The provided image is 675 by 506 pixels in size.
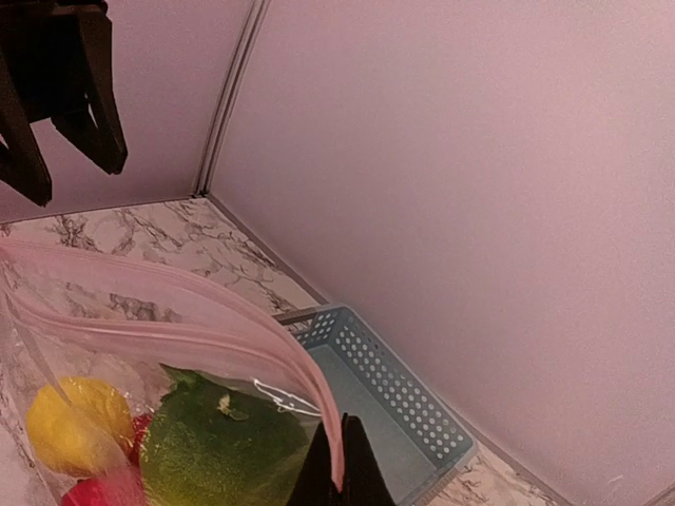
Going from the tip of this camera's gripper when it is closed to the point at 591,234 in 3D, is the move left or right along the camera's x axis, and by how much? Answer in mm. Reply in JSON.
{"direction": "right", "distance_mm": 353}

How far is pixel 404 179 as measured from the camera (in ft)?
1.877

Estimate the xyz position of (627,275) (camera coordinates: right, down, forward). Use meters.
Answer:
(0.403, 0.034, 0.377)

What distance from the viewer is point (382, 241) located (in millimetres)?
615

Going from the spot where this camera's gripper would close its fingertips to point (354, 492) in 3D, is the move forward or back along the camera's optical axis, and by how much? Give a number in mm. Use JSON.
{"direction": "back", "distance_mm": 34}

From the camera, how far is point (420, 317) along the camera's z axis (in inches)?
23.26

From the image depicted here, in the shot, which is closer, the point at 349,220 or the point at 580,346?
the point at 580,346

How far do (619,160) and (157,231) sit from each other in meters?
0.783

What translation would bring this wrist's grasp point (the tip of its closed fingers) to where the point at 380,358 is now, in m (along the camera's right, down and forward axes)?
(0.072, 0.106, 0.415)

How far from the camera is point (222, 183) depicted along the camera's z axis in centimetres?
86.6

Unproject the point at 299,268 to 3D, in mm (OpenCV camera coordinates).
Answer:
(-62, 37, 743)

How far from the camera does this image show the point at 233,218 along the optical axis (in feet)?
2.665

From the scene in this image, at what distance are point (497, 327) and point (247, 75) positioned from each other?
0.733 m

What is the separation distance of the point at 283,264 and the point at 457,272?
1.213 ft

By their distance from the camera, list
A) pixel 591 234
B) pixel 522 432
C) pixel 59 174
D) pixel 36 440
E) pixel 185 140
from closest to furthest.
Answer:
1. pixel 36 440
2. pixel 591 234
3. pixel 522 432
4. pixel 59 174
5. pixel 185 140

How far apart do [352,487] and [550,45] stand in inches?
22.02

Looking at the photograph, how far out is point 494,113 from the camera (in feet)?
1.523

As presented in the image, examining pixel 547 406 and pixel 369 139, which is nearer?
pixel 547 406

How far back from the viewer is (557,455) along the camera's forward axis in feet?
1.499

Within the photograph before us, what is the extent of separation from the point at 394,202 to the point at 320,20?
0.395 metres

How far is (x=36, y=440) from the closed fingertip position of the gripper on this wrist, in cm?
17.6

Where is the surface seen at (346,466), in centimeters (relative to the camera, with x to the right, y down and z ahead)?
(0.4, 4.7, 6.9)

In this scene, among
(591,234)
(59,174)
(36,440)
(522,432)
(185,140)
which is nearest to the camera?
(36,440)

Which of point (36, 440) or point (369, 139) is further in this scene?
point (369, 139)

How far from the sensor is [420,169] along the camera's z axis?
551 mm

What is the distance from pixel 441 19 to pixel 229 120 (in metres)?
0.543

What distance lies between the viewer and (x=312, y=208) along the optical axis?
27.44 inches
